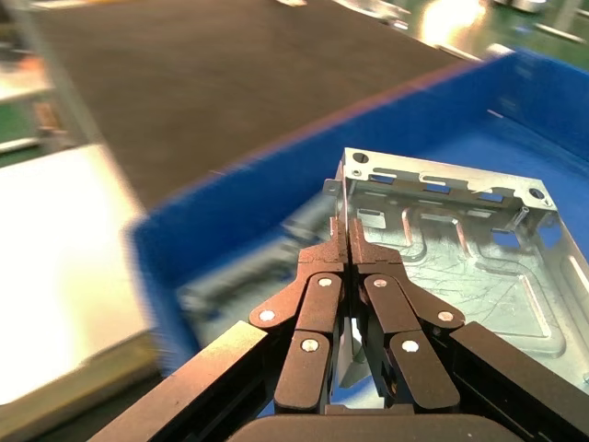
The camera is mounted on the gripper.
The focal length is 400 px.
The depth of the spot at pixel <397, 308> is 10.1 centimetres.
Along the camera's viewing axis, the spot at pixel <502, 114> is 50.5 centimetres out.
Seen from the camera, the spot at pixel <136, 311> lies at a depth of 64.4 centimetres.
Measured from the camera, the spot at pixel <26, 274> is 70.6 centimetres away.
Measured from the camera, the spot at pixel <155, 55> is 80.6 centimetres away.
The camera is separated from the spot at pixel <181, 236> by 35.7 centimetres.
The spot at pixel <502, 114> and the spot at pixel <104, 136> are 56.0 centimetres apart.
